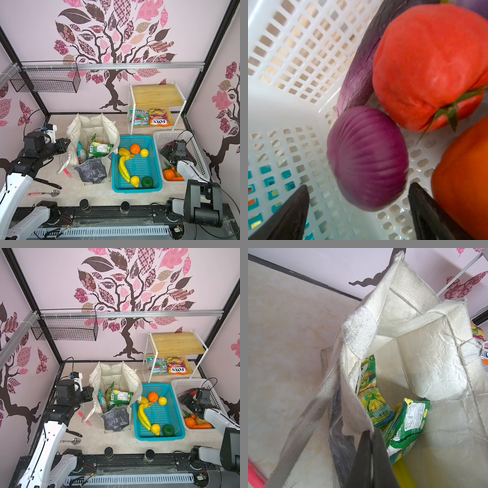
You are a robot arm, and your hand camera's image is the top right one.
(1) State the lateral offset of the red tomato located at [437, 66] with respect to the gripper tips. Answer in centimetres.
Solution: 3.8 cm to the right or so.
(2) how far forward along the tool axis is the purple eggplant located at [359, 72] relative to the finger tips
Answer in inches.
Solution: The purple eggplant located at [359, 72]: 2.6 in.
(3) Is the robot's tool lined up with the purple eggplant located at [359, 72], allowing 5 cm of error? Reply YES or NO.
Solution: NO
